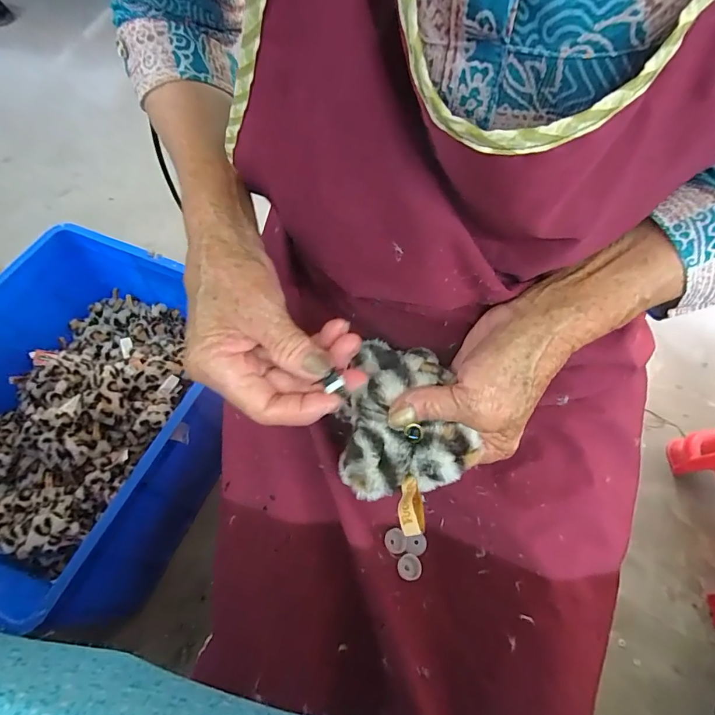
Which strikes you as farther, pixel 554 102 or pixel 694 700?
pixel 694 700

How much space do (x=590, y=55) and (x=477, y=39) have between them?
0.04 meters

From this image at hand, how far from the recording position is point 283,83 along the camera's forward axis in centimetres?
19.1

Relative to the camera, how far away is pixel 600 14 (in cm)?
14.3

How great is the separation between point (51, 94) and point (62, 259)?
1.03 metres

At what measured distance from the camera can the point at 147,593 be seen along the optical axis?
2.466 ft

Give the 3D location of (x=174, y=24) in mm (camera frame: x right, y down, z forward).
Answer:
(-118, -215, 272)

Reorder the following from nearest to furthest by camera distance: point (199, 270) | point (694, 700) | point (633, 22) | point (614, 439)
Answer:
point (633, 22)
point (199, 270)
point (614, 439)
point (694, 700)

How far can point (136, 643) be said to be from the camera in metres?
0.72

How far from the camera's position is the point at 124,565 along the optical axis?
653mm

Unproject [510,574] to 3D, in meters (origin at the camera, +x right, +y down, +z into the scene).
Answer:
(0.099, 0.140, 0.272)

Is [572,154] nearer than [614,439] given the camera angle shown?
Yes

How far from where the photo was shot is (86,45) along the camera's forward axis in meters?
1.50

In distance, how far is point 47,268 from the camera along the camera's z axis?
2.808 feet

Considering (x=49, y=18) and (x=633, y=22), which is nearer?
(x=633, y=22)

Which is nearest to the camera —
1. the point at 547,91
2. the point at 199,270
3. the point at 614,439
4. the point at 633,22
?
the point at 633,22

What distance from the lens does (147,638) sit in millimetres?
740

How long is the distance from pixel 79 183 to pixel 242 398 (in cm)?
145.0

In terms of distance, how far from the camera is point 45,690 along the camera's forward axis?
13.6 cm

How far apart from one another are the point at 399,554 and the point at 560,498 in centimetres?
11.6

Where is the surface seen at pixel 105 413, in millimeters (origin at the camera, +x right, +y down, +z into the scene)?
(-448, 99, 751)

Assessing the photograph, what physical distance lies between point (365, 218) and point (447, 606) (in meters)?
0.25

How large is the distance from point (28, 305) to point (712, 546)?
1462 millimetres
